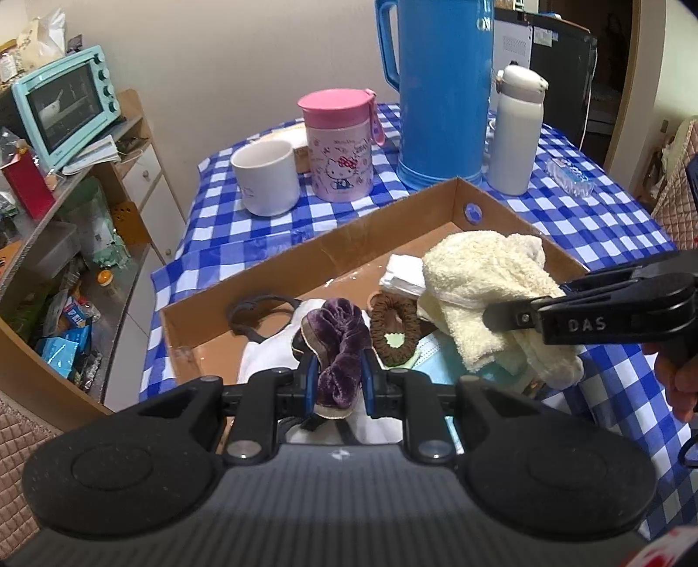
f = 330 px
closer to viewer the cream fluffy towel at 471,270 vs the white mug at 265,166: cream fluffy towel
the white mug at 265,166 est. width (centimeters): 7.5
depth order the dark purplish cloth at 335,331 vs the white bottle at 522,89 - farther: white bottle
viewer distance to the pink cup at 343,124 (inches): 14.1
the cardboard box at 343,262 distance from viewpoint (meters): 0.327
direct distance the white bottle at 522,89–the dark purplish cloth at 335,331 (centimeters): 38.3
